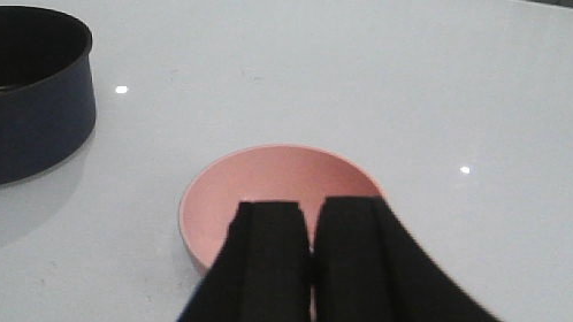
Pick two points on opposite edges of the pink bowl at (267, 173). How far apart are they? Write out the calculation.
True size ≈ 13.6 cm
Edge pixels: (178, 225), (361, 170)
Size in pixels = √((361 − 178)² + (225 − 170)²) = 191 px
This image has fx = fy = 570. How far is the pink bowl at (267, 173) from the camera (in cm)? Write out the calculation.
Distance = focal length × true size ÷ size in pixels = 570 × 13.6 ÷ 191 = 40.6 cm
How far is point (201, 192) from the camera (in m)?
0.39
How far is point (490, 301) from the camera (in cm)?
38.4
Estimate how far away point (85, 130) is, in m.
0.50
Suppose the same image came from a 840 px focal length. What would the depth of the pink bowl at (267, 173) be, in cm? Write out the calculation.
Distance = focal length × true size ÷ size in pixels = 840 × 13.6 ÷ 191 = 59.8 cm
